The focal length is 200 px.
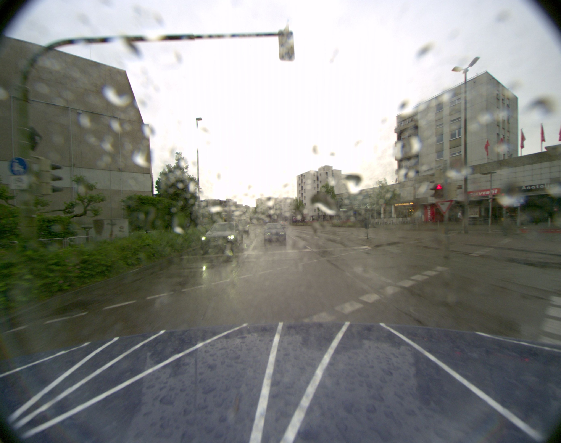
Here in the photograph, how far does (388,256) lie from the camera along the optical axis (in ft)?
27.9

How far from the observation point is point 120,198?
17.5m

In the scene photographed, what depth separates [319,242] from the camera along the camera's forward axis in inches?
566

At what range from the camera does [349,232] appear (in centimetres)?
2196

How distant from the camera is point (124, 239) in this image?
27.1ft

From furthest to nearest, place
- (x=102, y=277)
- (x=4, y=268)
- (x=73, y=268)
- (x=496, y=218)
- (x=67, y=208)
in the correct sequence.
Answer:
1. (x=496, y=218)
2. (x=67, y=208)
3. (x=102, y=277)
4. (x=73, y=268)
5. (x=4, y=268)

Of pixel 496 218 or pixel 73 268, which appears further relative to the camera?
pixel 496 218

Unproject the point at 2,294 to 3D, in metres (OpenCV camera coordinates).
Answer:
(-5.09, 1.28, 3.59)

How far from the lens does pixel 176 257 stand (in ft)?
30.0

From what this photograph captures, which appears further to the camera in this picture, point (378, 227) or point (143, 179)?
point (378, 227)

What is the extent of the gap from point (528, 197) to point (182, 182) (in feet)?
144

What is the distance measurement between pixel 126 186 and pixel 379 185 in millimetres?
39254

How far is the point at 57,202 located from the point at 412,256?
24297 millimetres

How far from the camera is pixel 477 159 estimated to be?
32.0 meters

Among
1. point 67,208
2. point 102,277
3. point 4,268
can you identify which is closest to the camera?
point 4,268

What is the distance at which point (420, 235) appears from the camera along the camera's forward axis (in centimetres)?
1595

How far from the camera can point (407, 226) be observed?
1026 inches

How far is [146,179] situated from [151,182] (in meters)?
3.96

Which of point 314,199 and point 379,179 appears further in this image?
point 314,199

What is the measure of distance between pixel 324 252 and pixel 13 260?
10.1 m

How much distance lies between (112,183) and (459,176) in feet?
136

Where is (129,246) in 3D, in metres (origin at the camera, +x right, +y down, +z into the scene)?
(-5.58, 0.84, 7.22)

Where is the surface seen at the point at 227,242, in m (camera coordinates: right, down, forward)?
(-2.87, 1.00, 10.39)
